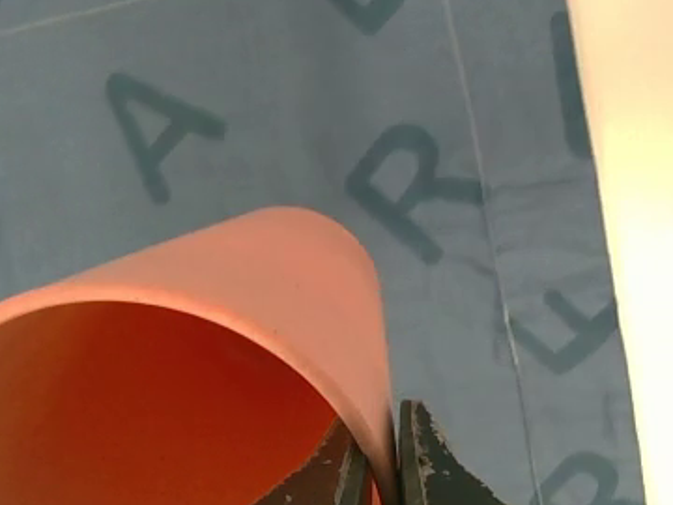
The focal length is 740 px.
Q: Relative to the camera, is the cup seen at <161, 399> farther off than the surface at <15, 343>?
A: yes
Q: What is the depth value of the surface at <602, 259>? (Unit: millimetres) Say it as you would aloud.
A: three hundred twenty millimetres
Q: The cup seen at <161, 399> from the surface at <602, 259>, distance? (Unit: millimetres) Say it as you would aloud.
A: two hundred eleven millimetres
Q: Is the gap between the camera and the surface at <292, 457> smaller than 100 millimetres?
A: no
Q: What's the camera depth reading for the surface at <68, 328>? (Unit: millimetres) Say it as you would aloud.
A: one hundred sixty millimetres
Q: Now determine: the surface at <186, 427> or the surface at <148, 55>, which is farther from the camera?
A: the surface at <148, 55>
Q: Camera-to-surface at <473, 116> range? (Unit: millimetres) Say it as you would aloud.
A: three hundred twenty-four millimetres
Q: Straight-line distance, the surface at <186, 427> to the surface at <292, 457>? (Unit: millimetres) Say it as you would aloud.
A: thirty millimetres
